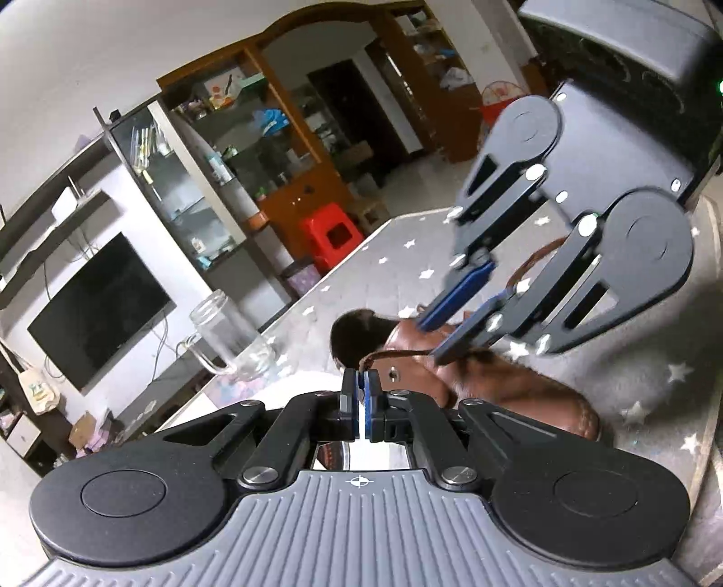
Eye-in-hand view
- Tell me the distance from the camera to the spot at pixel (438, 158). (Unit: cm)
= 440
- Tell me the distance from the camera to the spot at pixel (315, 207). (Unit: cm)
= 256
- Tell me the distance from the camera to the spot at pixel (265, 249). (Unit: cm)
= 235
